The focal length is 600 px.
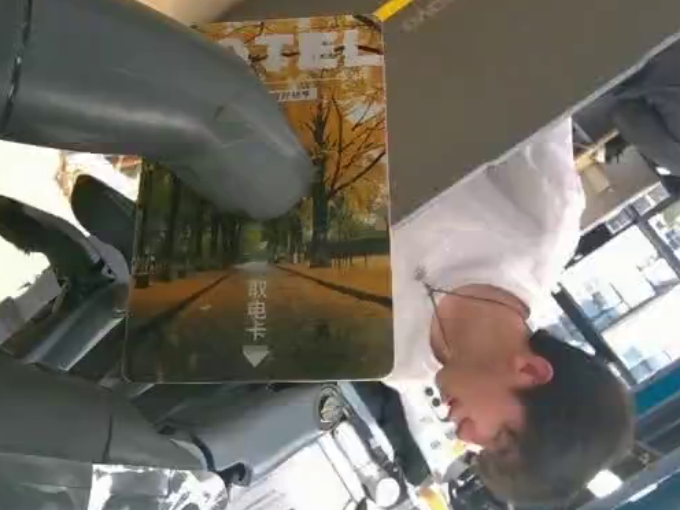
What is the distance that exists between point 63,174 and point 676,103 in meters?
1.842

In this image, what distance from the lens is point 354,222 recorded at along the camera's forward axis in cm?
11.9

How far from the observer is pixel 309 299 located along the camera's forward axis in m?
0.115

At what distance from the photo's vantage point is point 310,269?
0.116 m

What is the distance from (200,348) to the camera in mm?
114

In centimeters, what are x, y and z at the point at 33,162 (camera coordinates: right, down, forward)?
(-27.4, -8.3, 51.3)

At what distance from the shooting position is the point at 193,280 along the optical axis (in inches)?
4.63

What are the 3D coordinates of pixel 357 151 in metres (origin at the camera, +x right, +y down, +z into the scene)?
(0.003, -0.021, 0.123)

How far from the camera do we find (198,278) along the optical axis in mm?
117

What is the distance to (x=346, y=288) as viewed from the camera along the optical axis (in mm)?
116

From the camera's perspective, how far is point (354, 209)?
119 millimetres

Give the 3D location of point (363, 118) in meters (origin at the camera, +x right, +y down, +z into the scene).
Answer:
(0.005, -0.028, 0.125)

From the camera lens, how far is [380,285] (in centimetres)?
11.6
